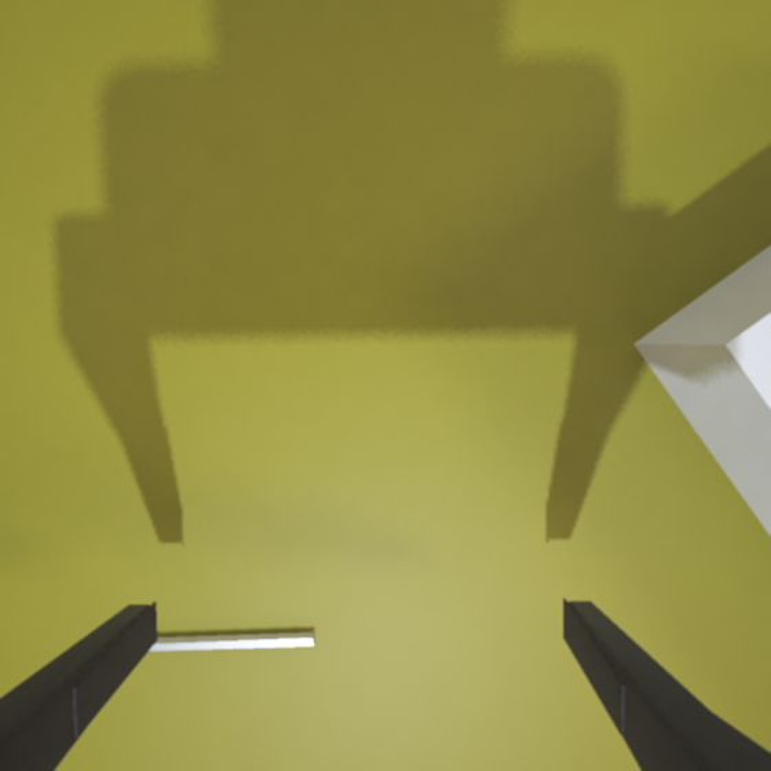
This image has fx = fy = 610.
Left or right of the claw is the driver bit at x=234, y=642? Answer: Left.
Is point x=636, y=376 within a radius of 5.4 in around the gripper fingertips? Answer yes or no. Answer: Yes.
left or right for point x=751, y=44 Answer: Right.
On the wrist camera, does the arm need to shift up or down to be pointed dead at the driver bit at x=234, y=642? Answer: Down.
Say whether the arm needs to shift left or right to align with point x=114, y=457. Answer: Left.
